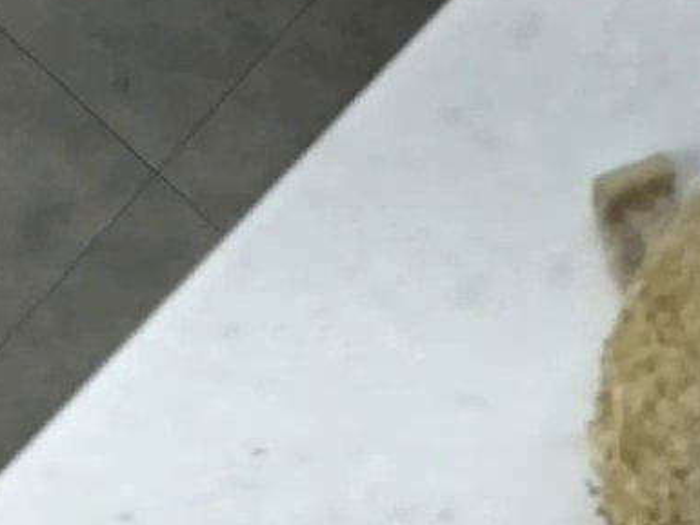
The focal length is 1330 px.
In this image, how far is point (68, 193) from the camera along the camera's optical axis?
1228 mm

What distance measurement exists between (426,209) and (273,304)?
0.026 m

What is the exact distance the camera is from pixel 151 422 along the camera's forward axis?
7.80 inches

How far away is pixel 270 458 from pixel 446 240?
0.043 metres

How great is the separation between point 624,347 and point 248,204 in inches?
40.50

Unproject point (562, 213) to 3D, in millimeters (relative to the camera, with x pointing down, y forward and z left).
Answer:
(-6, 170, -27)

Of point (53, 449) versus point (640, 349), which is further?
point (53, 449)

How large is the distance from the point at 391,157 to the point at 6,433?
1219 millimetres

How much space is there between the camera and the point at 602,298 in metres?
0.172

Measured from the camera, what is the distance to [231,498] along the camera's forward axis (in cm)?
19.9

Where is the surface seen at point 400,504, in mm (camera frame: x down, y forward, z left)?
(35, 192, -7)

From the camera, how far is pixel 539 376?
179 mm

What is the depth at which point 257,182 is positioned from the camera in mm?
1174

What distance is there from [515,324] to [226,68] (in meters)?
0.991

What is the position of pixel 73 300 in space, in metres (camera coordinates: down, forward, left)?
(0.036, 1.264, 0.240)

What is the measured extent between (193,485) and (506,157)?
6.9 centimetres

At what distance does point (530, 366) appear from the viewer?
179 millimetres

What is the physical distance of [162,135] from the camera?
1.183 m

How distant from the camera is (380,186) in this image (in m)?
0.176
